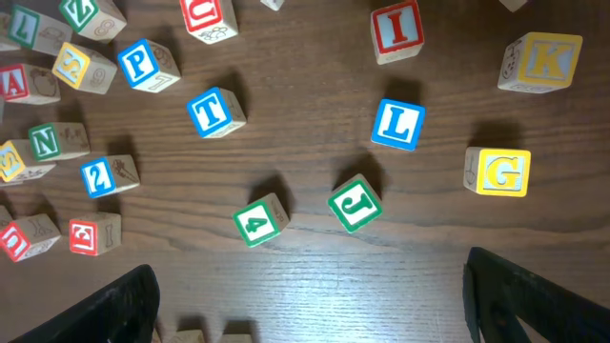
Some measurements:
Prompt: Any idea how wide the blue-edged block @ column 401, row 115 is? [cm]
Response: 3.1

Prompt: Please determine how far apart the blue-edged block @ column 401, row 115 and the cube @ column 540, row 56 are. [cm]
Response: 8.8

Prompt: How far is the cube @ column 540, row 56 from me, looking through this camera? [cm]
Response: 18.7

